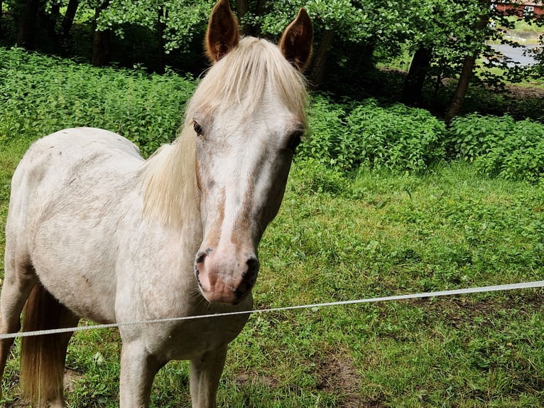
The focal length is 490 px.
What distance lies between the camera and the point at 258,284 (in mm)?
4410

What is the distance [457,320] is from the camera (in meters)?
4.12

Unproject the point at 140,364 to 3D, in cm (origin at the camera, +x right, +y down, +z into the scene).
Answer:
(-56, 69, 209)

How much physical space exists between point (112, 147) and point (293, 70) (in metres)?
1.52

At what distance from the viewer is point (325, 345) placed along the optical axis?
3.74 metres

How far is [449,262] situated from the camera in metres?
4.92

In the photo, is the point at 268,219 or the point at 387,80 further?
the point at 387,80

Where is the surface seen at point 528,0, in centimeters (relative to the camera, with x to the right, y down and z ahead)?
(559, -443, 1070)

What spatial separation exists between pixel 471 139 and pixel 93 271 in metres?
7.36

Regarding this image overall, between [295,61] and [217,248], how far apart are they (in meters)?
0.90

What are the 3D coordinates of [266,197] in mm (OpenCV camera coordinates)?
(-18, -22, 1628)

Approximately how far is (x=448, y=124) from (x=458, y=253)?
18.5 ft

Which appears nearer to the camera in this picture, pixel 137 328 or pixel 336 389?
pixel 137 328

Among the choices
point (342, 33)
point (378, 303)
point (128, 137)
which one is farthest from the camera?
point (342, 33)

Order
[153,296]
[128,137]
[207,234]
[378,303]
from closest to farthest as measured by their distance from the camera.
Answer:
[207,234] < [153,296] < [378,303] < [128,137]

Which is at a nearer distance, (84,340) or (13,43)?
(84,340)

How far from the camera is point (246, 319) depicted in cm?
226

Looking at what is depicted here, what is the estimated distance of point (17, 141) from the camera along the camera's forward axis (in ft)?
23.8

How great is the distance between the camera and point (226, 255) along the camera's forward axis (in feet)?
4.80

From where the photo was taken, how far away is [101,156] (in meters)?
2.81

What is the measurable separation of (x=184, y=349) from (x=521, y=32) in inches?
1341

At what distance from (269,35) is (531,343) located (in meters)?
7.69

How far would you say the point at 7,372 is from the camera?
10.7ft
